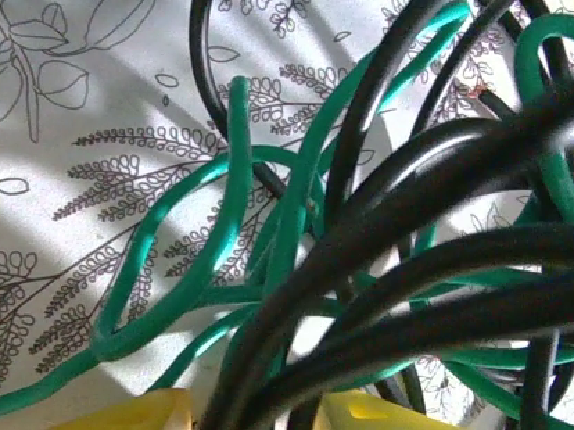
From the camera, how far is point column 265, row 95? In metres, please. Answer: 0.111 m
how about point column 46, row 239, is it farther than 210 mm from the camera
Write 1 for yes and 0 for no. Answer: 0
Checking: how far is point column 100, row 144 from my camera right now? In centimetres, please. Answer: 9.5 cm
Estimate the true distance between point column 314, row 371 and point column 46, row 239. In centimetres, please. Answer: 5.5 cm
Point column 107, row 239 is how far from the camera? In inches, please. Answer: 3.7 in
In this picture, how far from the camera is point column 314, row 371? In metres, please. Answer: 0.058 m
